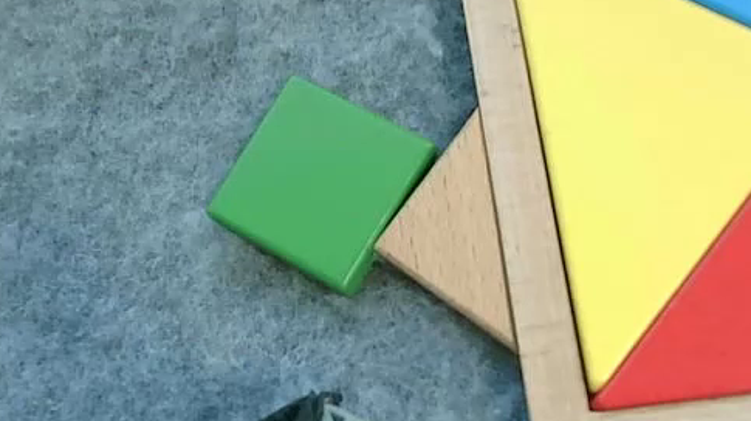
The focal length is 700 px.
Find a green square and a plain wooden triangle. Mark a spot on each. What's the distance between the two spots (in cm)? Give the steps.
Green square: pixel (327, 171), depth ≈ 14.5 cm
Plain wooden triangle: pixel (440, 240), depth ≈ 13.8 cm
Difference in the image plane ≈ 2.7 cm
Depth difference = 14.5 − 13.8 = 0.7 cm
Distance = √(difference in the image plane² + depth difference²) = √(2.7² + 0.7²) = 2.8 cm
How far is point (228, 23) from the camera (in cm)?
17.1
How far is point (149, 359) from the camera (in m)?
0.160
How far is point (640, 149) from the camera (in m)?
0.129
